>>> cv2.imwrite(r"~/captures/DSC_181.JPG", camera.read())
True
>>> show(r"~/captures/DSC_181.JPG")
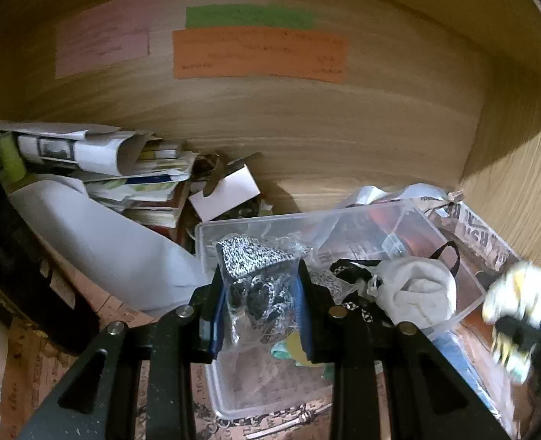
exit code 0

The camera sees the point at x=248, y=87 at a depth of 24.3 centimeters.
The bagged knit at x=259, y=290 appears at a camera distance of 11.2 centimeters.
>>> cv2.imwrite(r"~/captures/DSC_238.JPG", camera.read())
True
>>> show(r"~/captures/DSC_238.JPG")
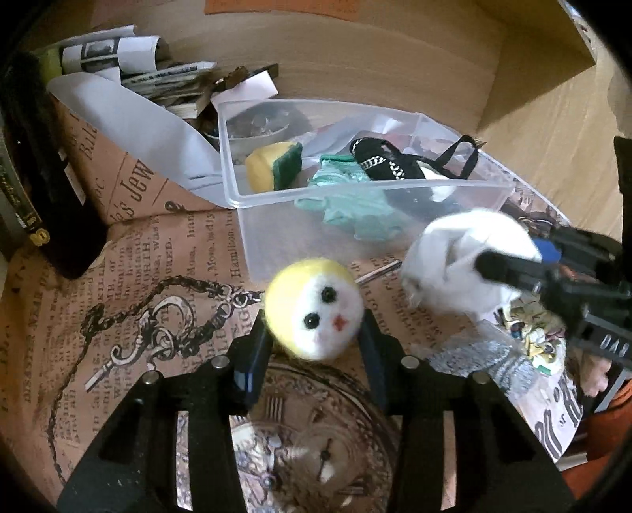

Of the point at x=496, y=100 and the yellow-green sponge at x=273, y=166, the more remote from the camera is the point at x=496, y=100.
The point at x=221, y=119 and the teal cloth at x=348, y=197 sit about 12.0 centimeters from each other.
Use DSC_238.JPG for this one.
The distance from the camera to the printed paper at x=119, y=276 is 14.0 centimeters.
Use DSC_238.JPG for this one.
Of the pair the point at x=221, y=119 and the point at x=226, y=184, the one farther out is the point at x=221, y=119.
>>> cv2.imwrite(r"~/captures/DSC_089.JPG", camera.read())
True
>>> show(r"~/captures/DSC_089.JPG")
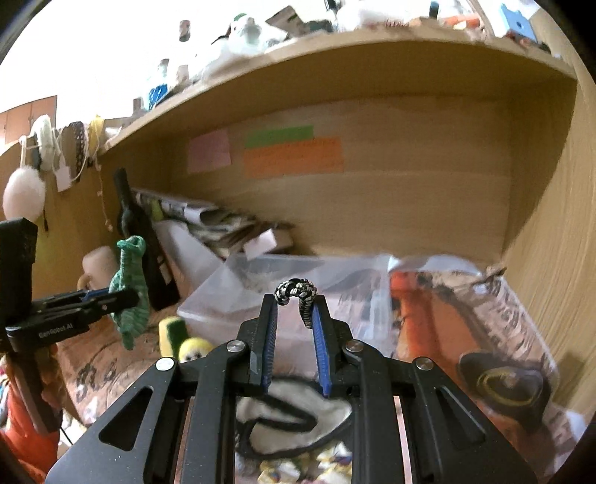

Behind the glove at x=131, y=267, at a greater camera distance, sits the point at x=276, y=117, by 20.6 centimeters.
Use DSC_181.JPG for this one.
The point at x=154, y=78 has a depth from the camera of 21.4 centimeters.
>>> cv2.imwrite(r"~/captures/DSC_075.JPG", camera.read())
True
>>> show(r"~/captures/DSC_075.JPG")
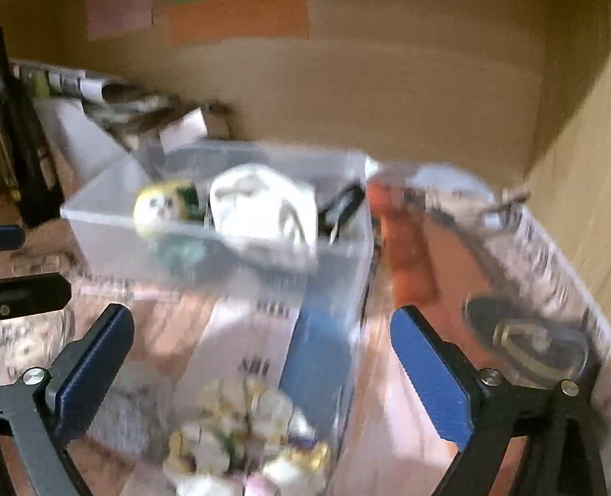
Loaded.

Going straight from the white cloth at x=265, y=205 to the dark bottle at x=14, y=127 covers 34.7 centimeters.
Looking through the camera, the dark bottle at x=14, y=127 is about 25.6 centimeters away.
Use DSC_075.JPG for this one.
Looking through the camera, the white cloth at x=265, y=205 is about 23.0 centimeters away.
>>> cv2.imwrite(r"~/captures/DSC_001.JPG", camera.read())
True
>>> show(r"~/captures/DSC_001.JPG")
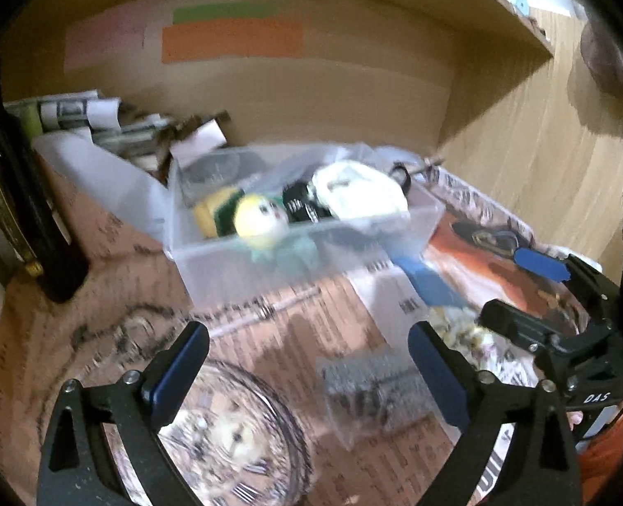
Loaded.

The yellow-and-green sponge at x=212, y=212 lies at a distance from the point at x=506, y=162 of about 45.0 centimeters.
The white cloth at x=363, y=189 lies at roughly 22.8 centimeters from the camera.
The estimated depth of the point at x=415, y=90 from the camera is 37.5 centimeters.
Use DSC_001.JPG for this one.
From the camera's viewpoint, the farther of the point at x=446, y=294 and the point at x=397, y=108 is the point at x=397, y=108.
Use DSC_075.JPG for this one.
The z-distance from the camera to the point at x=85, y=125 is 31.9 centimeters.
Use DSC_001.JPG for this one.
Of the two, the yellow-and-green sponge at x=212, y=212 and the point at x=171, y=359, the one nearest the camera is the point at x=171, y=359.
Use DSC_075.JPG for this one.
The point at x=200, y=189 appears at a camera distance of 37.8 centimeters.
